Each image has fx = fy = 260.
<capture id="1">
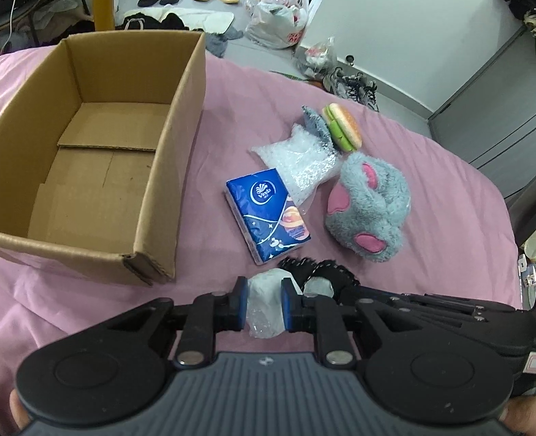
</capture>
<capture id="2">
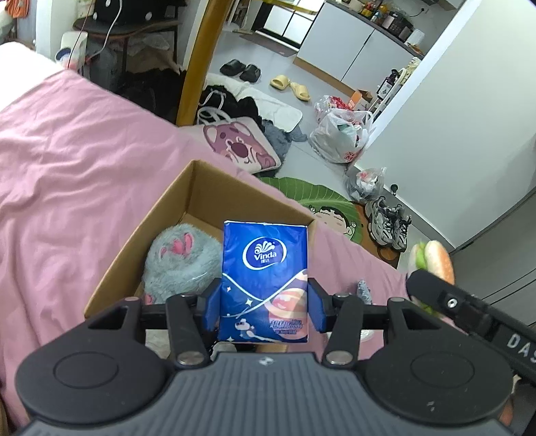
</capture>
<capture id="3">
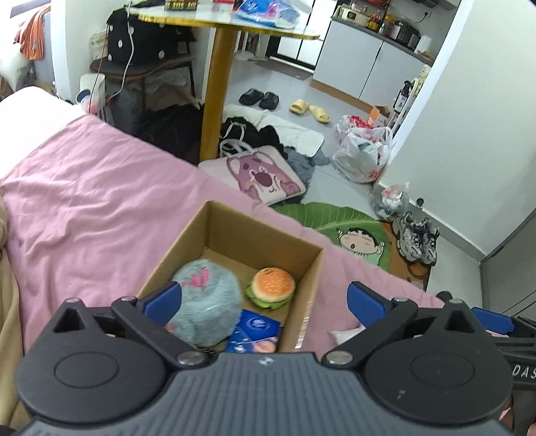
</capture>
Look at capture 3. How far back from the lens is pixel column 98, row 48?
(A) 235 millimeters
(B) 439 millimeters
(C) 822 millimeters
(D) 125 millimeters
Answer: C
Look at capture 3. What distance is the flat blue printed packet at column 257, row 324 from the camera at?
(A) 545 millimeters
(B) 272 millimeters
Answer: B
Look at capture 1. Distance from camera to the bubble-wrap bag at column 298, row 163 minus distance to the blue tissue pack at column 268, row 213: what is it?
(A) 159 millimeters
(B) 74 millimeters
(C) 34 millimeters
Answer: C
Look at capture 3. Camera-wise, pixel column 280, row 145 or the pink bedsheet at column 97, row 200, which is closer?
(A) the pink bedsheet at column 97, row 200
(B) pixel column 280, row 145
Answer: A
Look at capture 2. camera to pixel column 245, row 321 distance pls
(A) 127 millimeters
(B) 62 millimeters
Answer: A
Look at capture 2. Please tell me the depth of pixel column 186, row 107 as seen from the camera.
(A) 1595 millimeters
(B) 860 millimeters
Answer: B
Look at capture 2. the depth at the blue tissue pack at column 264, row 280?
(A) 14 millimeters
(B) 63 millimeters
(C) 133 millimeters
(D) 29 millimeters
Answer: C
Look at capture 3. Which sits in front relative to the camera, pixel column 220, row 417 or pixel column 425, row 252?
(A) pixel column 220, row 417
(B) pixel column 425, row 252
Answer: A
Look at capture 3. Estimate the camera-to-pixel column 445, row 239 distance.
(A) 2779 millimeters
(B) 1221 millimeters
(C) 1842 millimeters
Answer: B
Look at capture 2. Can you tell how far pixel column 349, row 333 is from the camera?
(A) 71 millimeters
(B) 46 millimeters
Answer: A
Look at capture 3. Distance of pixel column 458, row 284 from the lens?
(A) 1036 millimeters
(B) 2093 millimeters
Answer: A
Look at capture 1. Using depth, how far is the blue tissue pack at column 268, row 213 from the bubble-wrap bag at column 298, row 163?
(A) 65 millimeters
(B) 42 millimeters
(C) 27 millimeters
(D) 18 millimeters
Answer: A
